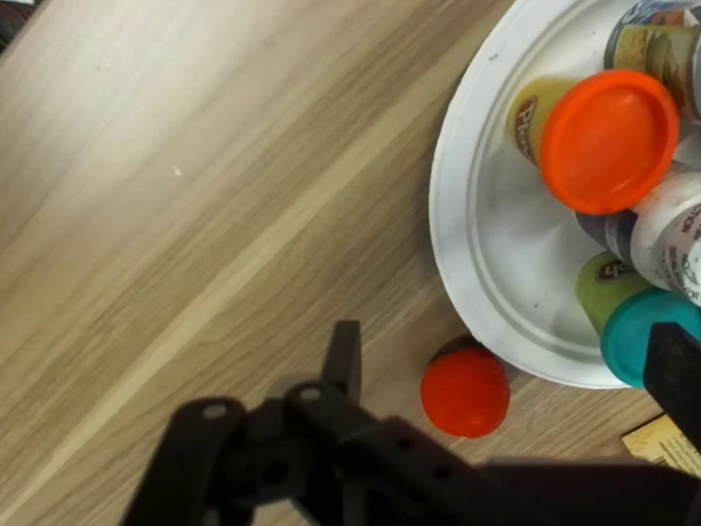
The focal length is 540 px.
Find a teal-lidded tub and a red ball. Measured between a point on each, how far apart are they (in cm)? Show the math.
Teal-lidded tub: pixel (629, 339), depth ≈ 22.9 cm
Red ball: pixel (466, 393), depth ≈ 24.8 cm
Difference across the image ≈ 7.2 cm
Depth difference = 24.8 − 22.9 = 1.9 cm
Straight-line distance = √(difference across the image² + depth difference²) = √(7.2² + 1.9²) = 7.4 cm
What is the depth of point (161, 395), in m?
0.277
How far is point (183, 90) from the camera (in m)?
0.219
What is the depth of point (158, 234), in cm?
24.3
